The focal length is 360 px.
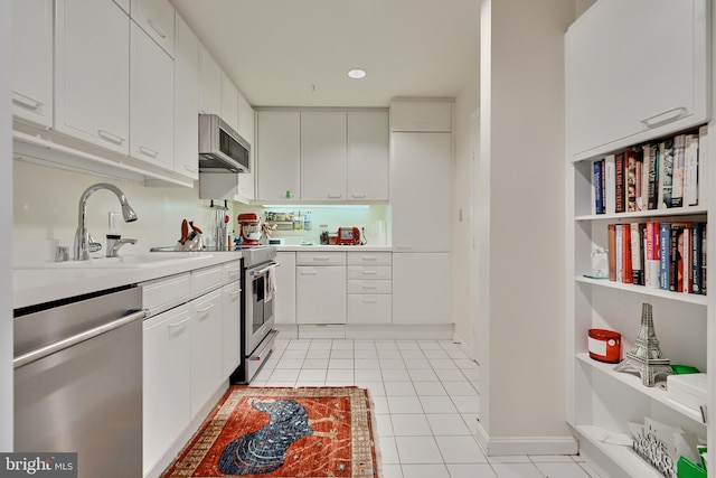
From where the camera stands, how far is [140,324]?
1.23 metres

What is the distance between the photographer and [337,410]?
2.13 metres

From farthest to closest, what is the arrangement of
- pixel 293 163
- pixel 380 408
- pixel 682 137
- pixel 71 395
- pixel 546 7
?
1. pixel 293 163
2. pixel 380 408
3. pixel 546 7
4. pixel 682 137
5. pixel 71 395

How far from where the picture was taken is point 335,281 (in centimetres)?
369

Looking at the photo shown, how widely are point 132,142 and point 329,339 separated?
257 cm

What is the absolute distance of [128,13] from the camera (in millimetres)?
1725

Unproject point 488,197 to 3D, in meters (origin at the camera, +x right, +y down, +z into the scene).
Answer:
(0.65, -0.21, 1.78)

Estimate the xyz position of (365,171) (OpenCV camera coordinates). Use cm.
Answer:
(8, -74, 395)

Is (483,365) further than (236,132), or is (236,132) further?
(236,132)

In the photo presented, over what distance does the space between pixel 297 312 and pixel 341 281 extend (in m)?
0.56

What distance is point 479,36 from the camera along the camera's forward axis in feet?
8.51

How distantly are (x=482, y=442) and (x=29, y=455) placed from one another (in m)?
1.76

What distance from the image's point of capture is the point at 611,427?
164cm

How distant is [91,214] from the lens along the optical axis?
1860 mm

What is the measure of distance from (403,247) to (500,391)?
2060 mm

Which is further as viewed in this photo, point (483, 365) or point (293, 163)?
point (293, 163)

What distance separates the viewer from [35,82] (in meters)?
1.21

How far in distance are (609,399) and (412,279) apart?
2147mm

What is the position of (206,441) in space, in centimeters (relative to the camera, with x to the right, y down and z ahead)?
(-77, 102, 180)

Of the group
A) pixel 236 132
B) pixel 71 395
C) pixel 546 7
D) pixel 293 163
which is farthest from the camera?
pixel 293 163

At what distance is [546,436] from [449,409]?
0.57 meters

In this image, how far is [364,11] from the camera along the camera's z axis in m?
2.26

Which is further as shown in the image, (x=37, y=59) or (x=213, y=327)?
(x=213, y=327)
